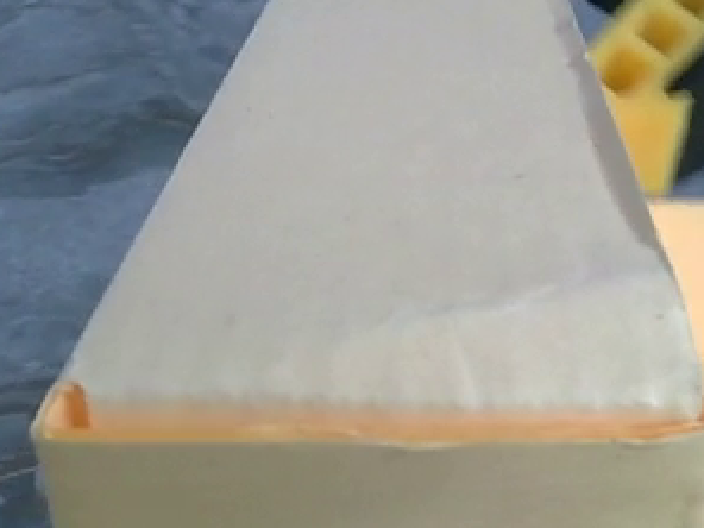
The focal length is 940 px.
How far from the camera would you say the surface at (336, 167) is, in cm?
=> 7.4 centimeters.
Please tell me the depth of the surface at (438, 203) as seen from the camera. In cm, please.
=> 6.9 centimeters.
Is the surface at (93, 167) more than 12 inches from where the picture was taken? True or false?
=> True.
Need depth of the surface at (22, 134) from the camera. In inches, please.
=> 15.9 inches.
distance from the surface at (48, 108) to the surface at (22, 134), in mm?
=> 19 millimeters.
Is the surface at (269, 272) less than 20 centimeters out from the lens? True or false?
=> True.
